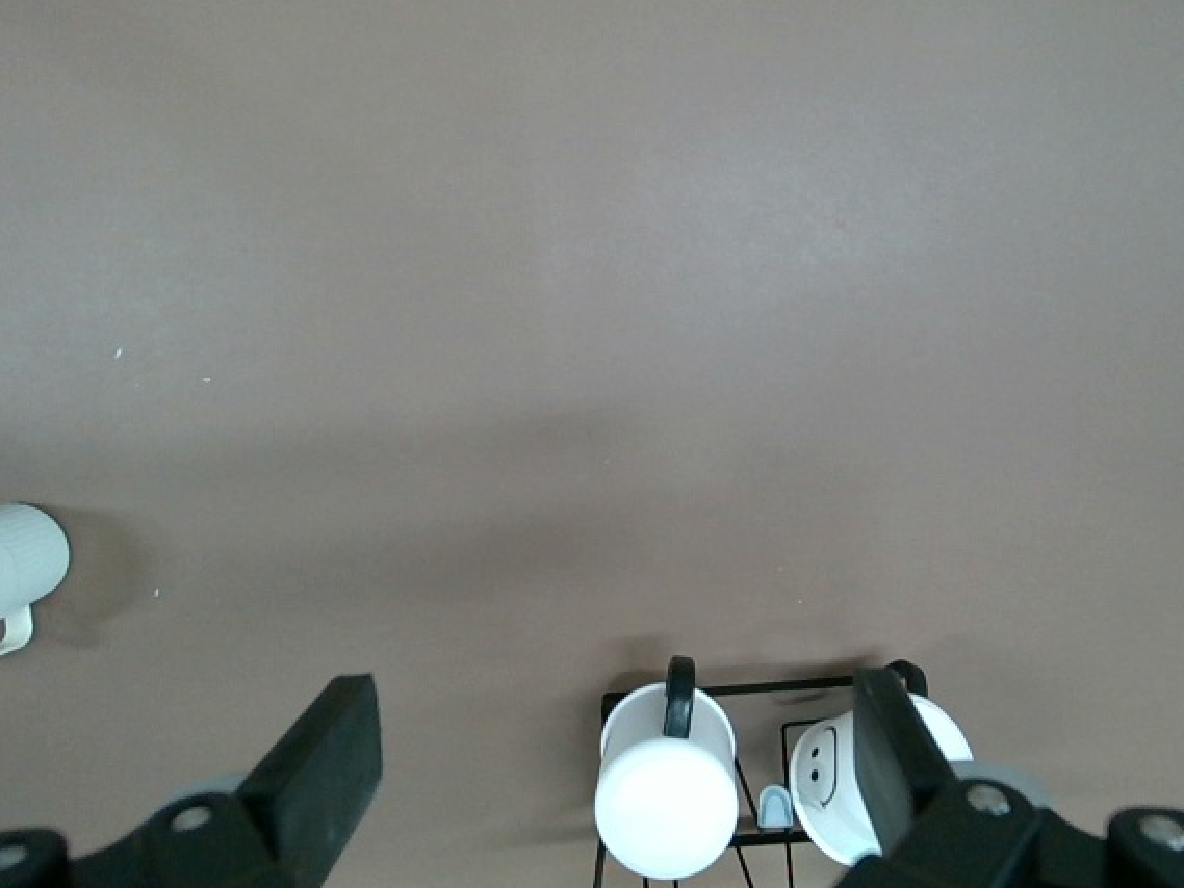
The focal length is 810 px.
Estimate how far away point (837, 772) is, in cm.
50.5
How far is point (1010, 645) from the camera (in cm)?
62.6
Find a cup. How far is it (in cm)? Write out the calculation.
Pixel: (668, 805)
Edge pixels: (602, 768), (733, 768)
Size in the image = 733 - 602 = 131 px
Physical size ≈ 8.0 cm
Depth = focal length * physical size / size in the image = 810 * 8.0 / 131 = 49.5 cm
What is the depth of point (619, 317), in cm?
59.3
